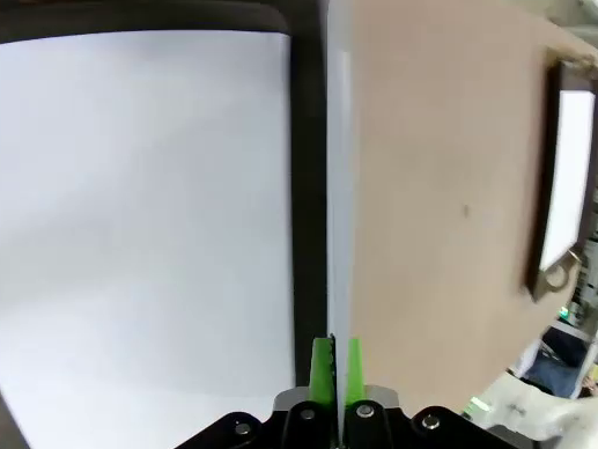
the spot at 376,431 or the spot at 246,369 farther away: The spot at 246,369
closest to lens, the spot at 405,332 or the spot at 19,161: The spot at 19,161
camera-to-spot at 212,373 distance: 26 centimetres
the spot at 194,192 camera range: 23 centimetres
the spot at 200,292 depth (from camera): 24 centimetres
